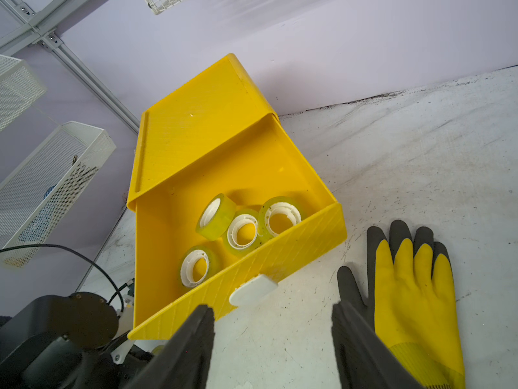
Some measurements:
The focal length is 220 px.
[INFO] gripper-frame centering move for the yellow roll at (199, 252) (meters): left 0.077, then down 0.072
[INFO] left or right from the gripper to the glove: right
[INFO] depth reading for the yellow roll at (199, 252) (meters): 0.234
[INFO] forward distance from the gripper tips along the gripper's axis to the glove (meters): 0.103
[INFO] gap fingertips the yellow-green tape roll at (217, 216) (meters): 0.143
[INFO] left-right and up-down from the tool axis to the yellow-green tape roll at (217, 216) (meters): left 0.057, then down 0.035
